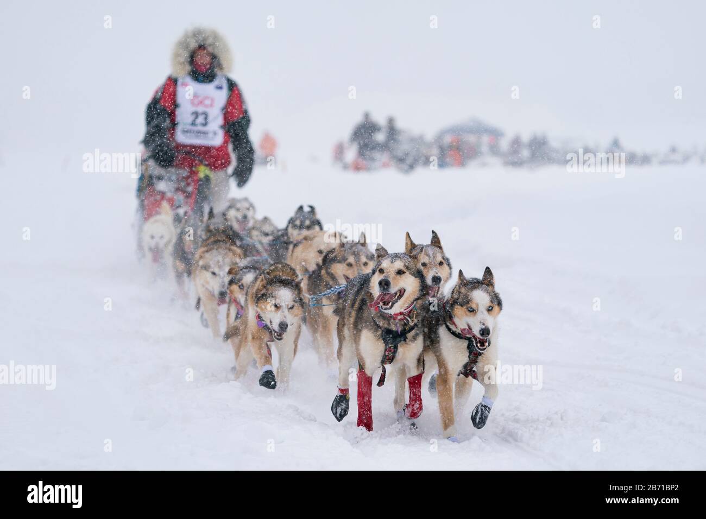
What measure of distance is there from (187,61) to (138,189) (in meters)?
1.60

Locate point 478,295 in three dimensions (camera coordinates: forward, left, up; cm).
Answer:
(309, -61, -17)

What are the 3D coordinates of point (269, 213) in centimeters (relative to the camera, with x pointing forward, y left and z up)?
(1303, 173, 95)

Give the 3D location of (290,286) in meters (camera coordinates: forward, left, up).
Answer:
(3.80, 0.37, -0.16)

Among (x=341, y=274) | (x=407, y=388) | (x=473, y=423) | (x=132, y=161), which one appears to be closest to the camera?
(x=473, y=423)

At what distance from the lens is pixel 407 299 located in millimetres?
3111

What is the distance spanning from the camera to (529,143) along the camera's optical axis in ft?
69.6

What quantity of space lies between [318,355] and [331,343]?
175 millimetres

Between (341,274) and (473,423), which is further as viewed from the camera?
(341,274)

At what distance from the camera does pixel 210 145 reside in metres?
6.21

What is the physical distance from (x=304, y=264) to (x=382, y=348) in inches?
76.4

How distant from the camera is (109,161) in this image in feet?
80.6

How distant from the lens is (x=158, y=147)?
5.94 metres

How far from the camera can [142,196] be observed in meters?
6.66

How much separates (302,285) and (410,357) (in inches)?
69.0

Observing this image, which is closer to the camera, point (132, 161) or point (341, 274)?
point (341, 274)

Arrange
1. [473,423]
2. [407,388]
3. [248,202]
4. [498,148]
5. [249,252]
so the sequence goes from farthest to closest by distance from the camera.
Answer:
[498,148], [248,202], [249,252], [407,388], [473,423]

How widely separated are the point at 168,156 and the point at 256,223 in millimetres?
1028

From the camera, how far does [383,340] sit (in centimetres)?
313

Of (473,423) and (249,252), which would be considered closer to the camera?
(473,423)

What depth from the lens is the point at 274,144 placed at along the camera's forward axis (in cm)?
2756

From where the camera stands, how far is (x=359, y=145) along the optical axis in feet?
71.0
